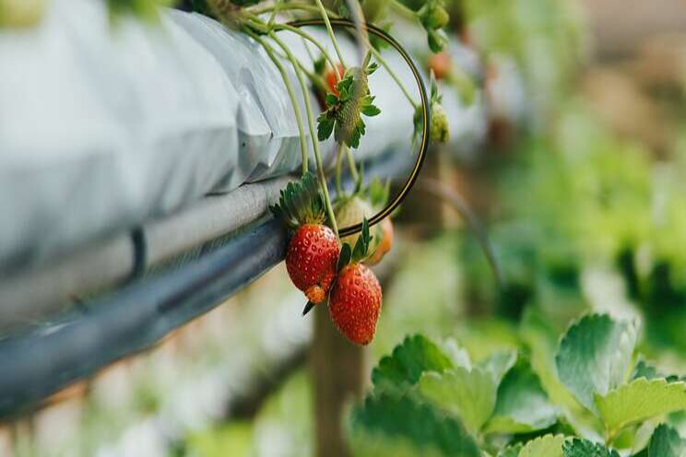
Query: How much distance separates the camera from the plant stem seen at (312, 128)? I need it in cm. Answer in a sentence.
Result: The plant stem seen at (312, 128) sits about 56.0 centimetres away.
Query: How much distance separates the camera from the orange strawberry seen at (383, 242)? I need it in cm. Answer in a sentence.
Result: The orange strawberry seen at (383, 242) sits about 68.5 centimetres away.
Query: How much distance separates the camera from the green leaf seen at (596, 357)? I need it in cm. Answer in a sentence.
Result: The green leaf seen at (596, 357) sits about 66.2 centimetres away.
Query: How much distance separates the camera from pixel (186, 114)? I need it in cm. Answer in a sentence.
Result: Pixel (186, 114) sits about 45.5 centimetres away.
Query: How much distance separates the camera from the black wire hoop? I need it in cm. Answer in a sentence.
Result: The black wire hoop sits about 58.6 centimetres away.
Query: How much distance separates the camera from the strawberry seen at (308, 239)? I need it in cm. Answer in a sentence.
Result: The strawberry seen at (308, 239) sits about 55.3 centimetres away.
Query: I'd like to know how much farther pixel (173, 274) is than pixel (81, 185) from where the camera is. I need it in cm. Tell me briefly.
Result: Around 6.5 centimetres, I think.
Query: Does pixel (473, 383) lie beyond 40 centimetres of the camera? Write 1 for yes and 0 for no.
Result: 1
